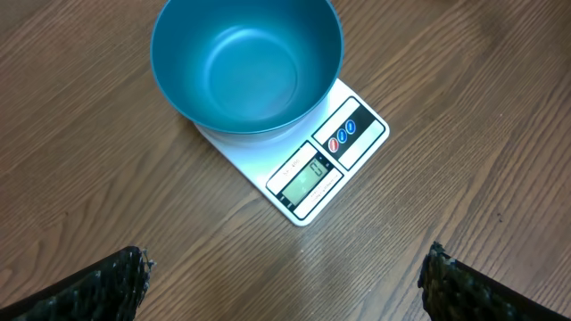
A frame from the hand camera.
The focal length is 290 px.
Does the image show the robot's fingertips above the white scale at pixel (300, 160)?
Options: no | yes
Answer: no
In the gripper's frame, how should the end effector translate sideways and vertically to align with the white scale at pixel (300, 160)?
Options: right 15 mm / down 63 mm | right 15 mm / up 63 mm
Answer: right 15 mm / down 63 mm
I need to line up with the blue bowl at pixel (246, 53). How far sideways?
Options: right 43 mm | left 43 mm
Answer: left 43 mm
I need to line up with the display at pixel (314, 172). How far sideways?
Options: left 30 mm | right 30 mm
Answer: right 30 mm
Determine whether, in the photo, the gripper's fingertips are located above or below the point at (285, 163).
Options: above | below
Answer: below
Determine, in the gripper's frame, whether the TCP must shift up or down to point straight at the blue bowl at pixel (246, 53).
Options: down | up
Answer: up
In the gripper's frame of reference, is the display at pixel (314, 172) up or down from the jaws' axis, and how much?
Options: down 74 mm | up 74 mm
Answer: down 74 mm
